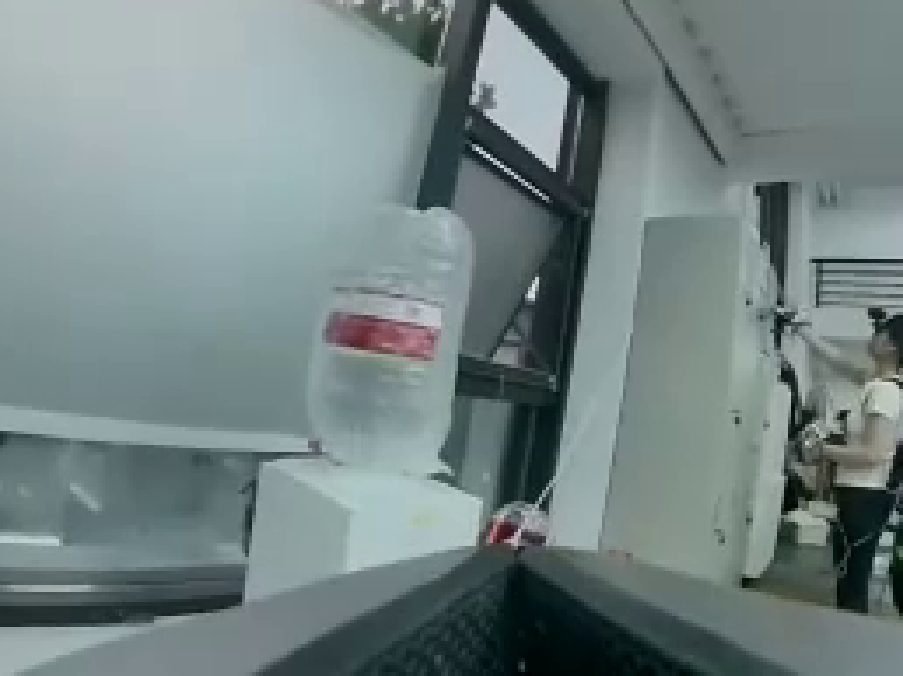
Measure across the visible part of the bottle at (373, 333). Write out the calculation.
Physical size ≈ 22.1 cm
Edge pixels: (324, 326), (456, 346)
Apparent size = √((456 - 324)² + (346 - 326)²) = 134 px
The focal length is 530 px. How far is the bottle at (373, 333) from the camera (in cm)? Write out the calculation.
Depth = focal length · physical size / apparent size = 530 · 22.1 / 134 = 87.4 cm
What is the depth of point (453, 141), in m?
1.649
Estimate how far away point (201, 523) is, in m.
1.097
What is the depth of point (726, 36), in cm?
237.4
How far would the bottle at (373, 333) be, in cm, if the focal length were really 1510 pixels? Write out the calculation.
Depth = focal length · physical size / apparent size = 1510 · 22.1 / 134 = 249.0 cm
